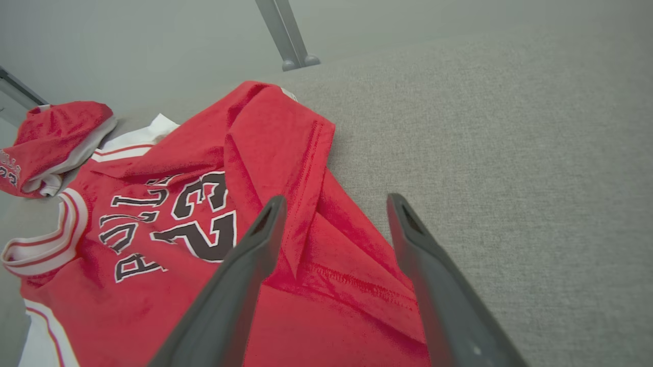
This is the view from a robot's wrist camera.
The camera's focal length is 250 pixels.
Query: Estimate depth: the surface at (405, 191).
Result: 0.194 m.
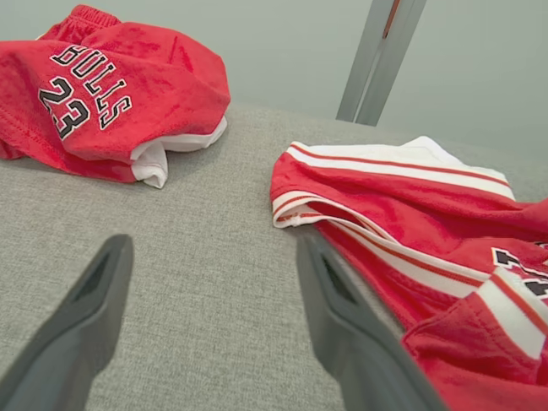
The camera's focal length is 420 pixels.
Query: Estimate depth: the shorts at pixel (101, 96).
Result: 0.261 m.
